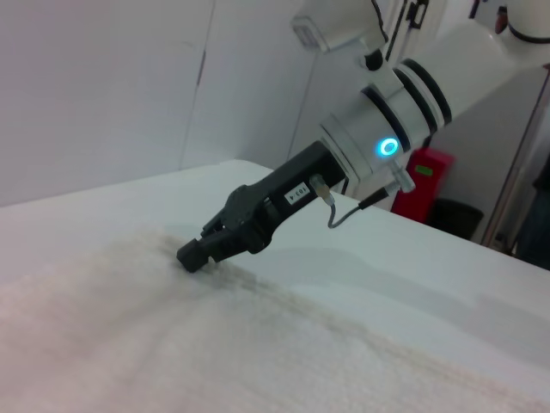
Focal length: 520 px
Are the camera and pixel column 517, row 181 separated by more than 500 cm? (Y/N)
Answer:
N
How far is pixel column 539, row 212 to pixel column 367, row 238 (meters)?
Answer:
0.650 m
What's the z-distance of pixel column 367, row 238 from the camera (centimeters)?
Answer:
63.9 cm
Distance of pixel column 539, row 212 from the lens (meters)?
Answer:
1.110 m
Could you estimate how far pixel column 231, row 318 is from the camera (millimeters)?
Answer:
378 mm
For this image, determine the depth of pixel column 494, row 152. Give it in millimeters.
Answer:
3040 mm
